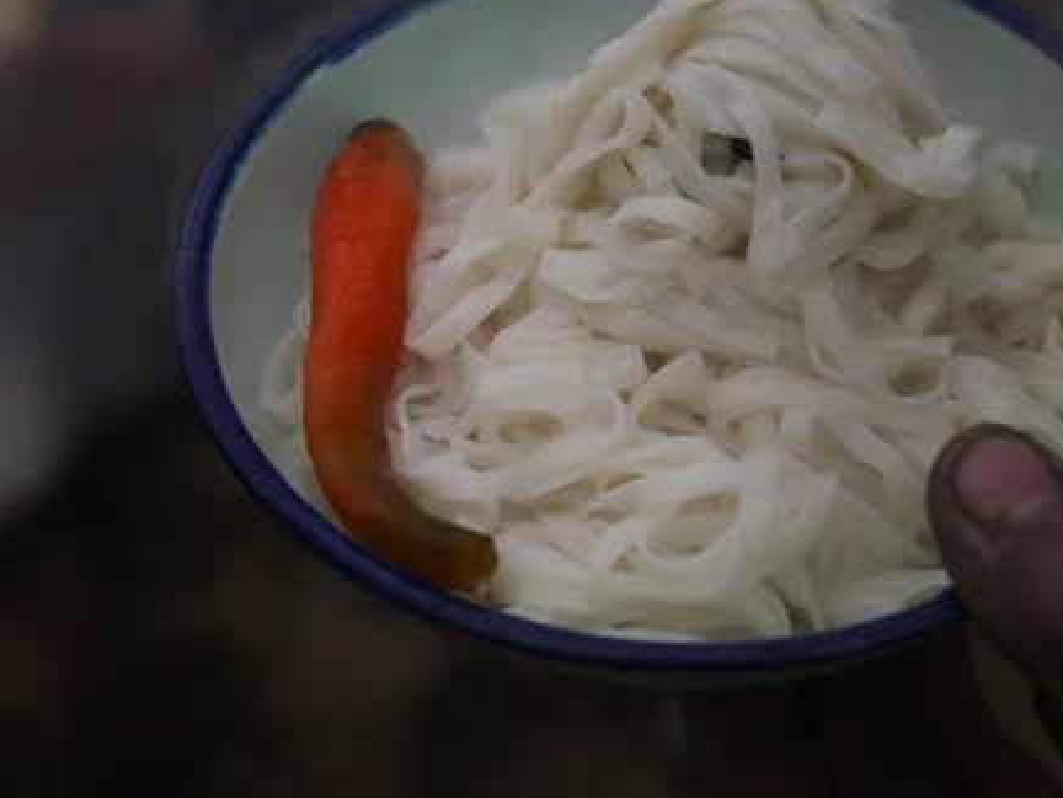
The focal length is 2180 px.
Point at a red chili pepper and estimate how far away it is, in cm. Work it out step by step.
Position in the image: (372, 358)
Endpoints: (353, 131), (397, 565)
Apparent span = sqrt((397 - 353)^2 + (565 - 131)^2) = 436 px
Actual span ≈ 7.1 cm
Distance = focal length * actual span / apparent span = 2180 * 7.1 / 436 = 35.5 cm
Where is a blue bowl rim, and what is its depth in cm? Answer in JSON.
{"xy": [623, 648], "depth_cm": 30.5}
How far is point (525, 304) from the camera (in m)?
0.374
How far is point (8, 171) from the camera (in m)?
0.439
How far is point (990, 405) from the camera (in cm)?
35.7
